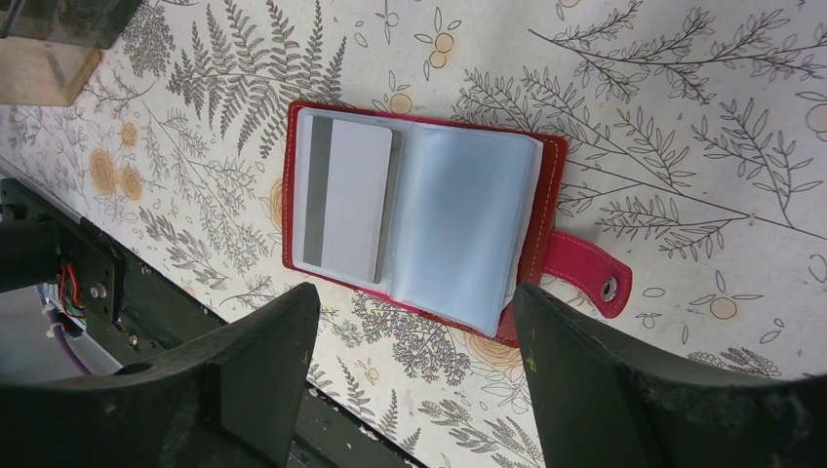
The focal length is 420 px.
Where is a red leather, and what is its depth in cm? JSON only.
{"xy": [578, 262], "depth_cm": 18.7}
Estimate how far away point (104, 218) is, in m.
0.37
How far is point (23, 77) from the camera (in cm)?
30.1
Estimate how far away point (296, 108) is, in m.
0.24
